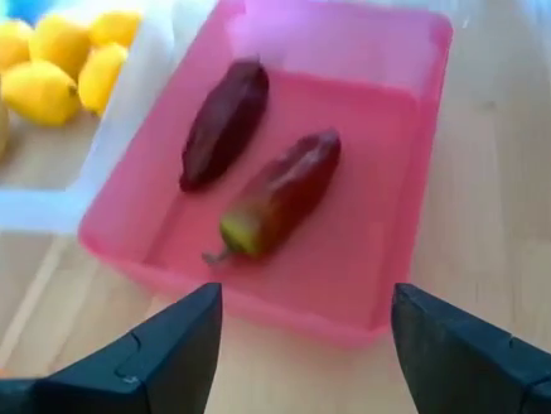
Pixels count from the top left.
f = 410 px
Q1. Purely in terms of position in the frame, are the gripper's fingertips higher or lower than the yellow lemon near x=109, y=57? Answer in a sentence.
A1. In the frame, the gripper's fingertips appear lower than the yellow lemon near x=109, y=57.

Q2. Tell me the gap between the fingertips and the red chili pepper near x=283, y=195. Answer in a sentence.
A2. The Euclidean distance from the gripper fingertips to the red chili pepper near x=283, y=195 is 17.2 cm.

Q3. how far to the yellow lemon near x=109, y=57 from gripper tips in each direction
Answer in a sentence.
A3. I can touch the yellow lemon near x=109, y=57 with my fingertips by moving 14.8 cm left, 7.6 cm up and 27.4 cm forward.

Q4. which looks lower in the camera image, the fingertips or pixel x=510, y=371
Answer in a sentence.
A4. In the camera image, pixel x=510, y=371 appears lower than the fingertips.

